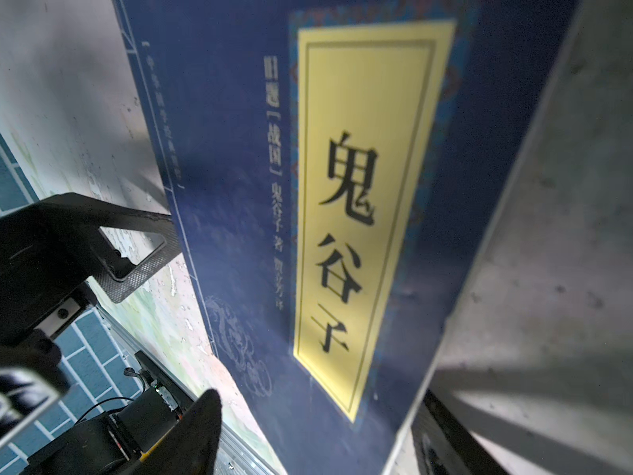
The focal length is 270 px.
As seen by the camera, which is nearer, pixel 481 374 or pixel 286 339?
pixel 481 374

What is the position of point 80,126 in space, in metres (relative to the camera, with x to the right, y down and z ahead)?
(-0.159, -0.069, 0.177)

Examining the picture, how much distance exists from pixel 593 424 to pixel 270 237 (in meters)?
0.091

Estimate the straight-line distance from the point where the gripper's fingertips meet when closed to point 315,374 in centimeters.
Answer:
0.8

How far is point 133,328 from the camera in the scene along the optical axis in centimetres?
37.7

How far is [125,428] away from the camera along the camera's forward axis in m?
0.319

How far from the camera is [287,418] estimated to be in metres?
0.132

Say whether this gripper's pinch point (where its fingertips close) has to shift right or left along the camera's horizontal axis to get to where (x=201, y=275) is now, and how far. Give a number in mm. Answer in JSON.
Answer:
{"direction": "left", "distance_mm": 53}

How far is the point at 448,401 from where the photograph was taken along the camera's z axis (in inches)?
3.33

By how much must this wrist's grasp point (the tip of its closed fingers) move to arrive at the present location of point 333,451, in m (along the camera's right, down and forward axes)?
(0.010, 0.034, 0.021)

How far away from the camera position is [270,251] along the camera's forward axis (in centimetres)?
8.8

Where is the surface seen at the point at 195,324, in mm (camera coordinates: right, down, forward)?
(-97, 65, 208)

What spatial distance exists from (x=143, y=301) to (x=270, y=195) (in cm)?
27.2

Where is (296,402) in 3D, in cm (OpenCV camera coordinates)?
(-0.9, 7.0, 11.9)

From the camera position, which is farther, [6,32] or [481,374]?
[6,32]

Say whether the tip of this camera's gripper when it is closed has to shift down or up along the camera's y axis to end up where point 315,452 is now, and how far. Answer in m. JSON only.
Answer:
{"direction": "down", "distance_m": 0.044}

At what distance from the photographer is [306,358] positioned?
0.328 feet

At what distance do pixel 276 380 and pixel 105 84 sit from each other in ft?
0.526

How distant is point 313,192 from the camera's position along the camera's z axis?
0.069 m

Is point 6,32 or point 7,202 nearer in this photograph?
point 6,32

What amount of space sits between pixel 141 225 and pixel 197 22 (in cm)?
9.3

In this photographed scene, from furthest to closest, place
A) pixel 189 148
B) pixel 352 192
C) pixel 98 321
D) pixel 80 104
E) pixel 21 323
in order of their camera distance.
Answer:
pixel 98 321
pixel 80 104
pixel 21 323
pixel 189 148
pixel 352 192

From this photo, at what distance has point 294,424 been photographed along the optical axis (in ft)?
0.425

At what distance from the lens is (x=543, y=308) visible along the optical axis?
2.31 inches

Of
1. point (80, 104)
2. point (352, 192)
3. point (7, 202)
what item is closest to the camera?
point (352, 192)

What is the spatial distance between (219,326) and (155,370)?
1.085ft

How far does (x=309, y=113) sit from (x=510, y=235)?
0.050m
